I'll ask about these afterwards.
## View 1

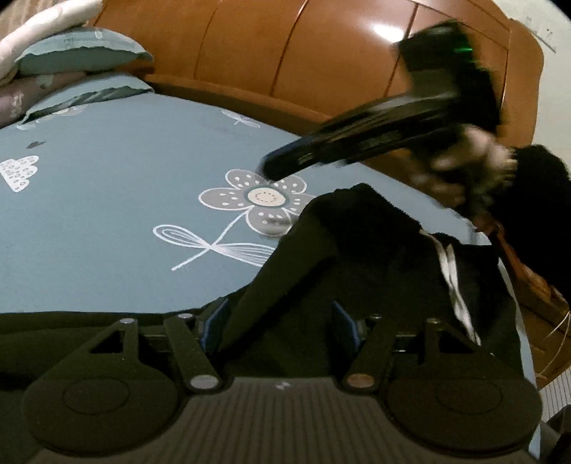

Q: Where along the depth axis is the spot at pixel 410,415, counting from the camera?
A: roughly 1.8 in
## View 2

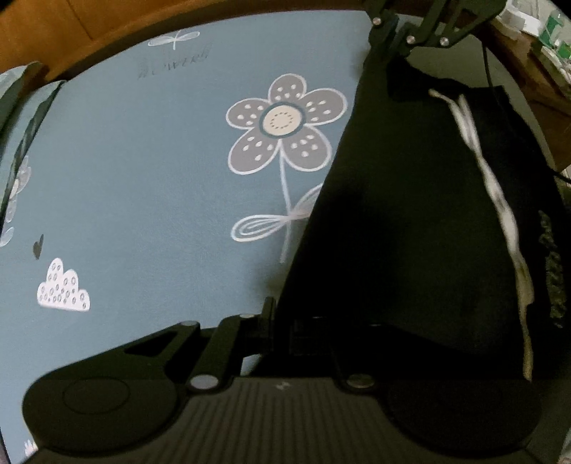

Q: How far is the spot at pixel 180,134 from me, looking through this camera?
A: roughly 11.2 in
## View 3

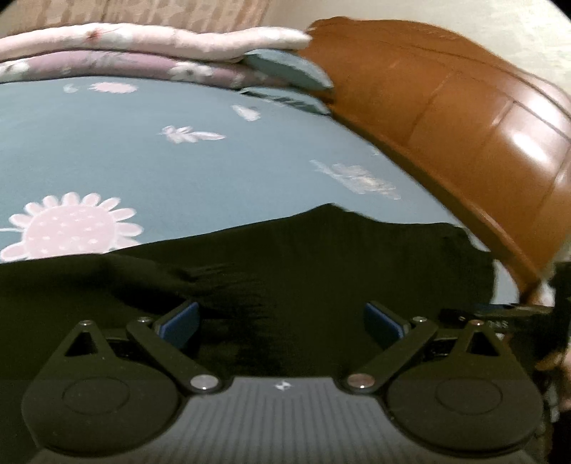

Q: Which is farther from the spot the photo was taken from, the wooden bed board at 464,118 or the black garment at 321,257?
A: the wooden bed board
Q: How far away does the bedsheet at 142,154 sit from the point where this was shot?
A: roughly 12.8 in
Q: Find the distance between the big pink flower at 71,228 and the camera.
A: roughly 7.3 in
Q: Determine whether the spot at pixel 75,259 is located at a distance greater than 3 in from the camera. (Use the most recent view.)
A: yes
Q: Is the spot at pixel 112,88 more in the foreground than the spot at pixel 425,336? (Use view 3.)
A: no
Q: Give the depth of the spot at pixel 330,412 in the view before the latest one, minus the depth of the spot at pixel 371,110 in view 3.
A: -35.5 in
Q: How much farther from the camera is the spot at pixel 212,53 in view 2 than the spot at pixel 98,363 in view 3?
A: 10.6 in
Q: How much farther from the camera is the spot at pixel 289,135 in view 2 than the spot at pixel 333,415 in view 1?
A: 8.5 in
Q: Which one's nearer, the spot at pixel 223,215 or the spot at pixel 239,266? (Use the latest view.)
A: the spot at pixel 239,266
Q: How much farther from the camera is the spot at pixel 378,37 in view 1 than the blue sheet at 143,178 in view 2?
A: 6.5 in
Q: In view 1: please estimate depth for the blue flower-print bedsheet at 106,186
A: roughly 9.9 in
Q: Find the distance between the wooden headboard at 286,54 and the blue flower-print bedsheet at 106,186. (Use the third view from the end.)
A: roughly 19.9 in
